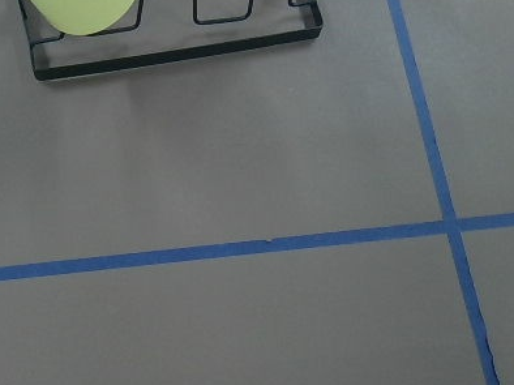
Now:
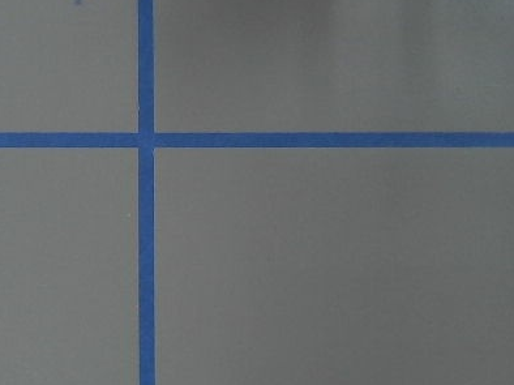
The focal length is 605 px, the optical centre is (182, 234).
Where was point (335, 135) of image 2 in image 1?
[64, 263]
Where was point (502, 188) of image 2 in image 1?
[227, 297]
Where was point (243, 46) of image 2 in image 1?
out of view
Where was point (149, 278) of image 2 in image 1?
out of view
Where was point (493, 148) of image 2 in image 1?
[214, 260]
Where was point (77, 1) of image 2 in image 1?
out of view
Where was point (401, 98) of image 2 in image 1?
[124, 224]
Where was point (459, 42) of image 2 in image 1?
[174, 170]
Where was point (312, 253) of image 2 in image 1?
[45, 379]
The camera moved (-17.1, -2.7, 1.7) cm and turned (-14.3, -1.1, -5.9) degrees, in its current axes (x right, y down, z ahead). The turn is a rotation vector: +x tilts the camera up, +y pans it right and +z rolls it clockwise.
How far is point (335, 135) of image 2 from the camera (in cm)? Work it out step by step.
In image 1: (64, 263)
Lens distortion: small
Without the rotation = (64, 263) rotated by (14.3, 1.1, 5.9) degrees = (79, 99)
Shift in x = 79 - 335 = -256 px
Pixels from centre = 79 - 182 = -103 px
Depth = (focal length * move right - pixels from centre * move ahead) / shift = (605 * (-17.1) - (-103) * 1.7) / (-256) = (-10345.5 - (-175.1)) / (-256) = -10170.4 / (-256) = 39.7 cm
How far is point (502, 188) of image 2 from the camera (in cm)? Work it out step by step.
In image 1: (227, 297)
Lens distortion: small
Without the rotation = (227, 297) rotated by (14.3, 1.1, 5.9) degrees = (240, 150)
Shift in x = 240 - 502 = -262 px
Pixels from centre = 240 - 182 = 58 px
Depth = (focal length * move right - pixels from centre * move ahead) / shift = (605 * (-17.1) - 58 * 1.7) / (-262) = (-10345.5 - 98.6) / (-262) = -10444.1 / (-262) = 39.9 cm
